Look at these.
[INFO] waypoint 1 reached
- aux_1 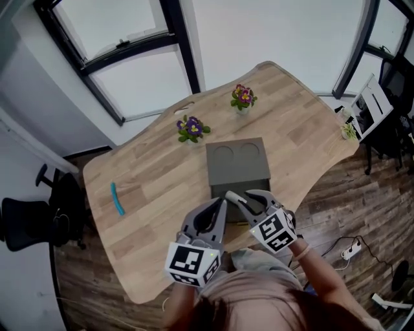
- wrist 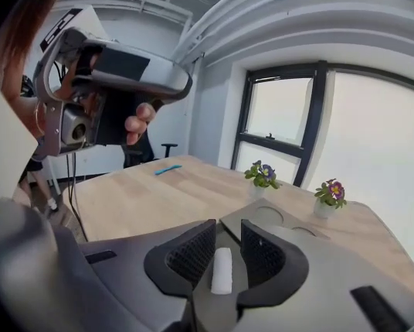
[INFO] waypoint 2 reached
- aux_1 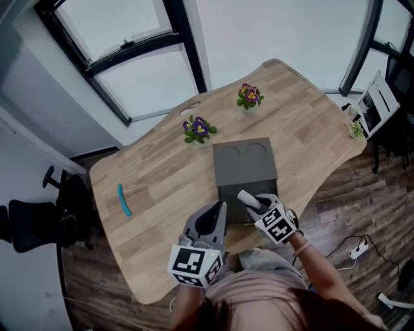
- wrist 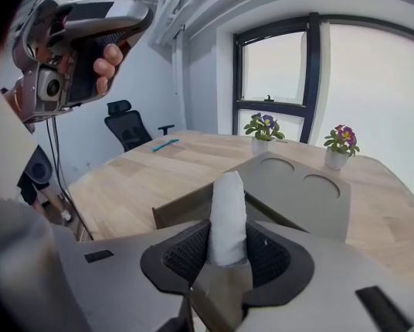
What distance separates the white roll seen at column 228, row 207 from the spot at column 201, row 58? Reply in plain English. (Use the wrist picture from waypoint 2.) The vector from the white roll seen at column 228, row 207 to the spot at column 201, row 58 has a length of 1.77 metres.
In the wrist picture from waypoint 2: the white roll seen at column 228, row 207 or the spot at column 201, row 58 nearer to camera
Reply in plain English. From the camera's viewpoint, the closer of the white roll seen at column 228, row 207 and the spot at column 201, row 58 is the white roll seen at column 228, row 207.
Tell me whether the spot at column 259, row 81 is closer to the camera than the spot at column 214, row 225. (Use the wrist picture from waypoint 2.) no
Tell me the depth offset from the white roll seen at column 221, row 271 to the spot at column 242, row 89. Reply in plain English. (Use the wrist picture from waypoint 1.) The spot at column 242, row 89 is more remote from the camera than the white roll seen at column 221, row 271 by 1.13 metres.
